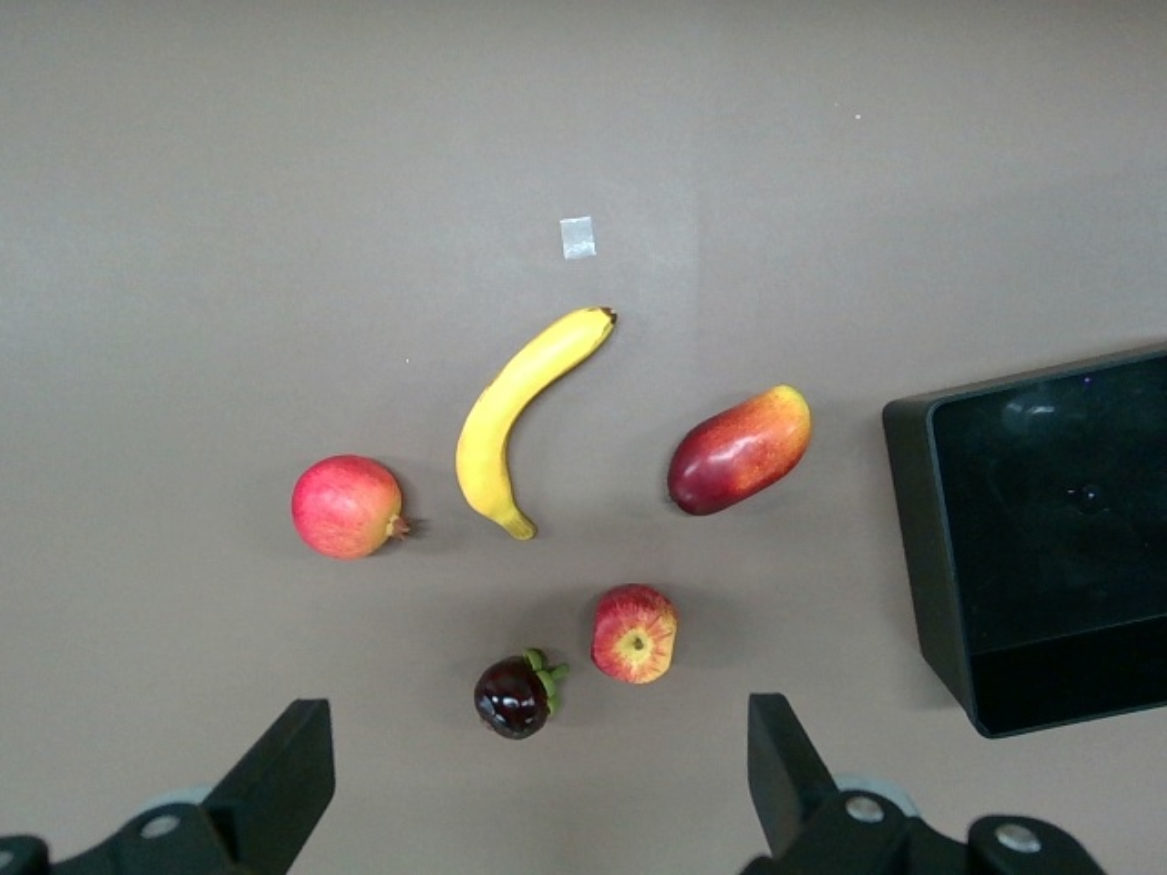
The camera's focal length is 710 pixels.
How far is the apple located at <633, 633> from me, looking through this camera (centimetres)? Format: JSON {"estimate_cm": 51.2}
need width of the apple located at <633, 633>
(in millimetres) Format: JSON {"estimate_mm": 60}
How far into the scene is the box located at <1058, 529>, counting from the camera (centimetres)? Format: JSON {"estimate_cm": 55.9}
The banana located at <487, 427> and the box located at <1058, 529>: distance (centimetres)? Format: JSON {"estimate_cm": 45.8}
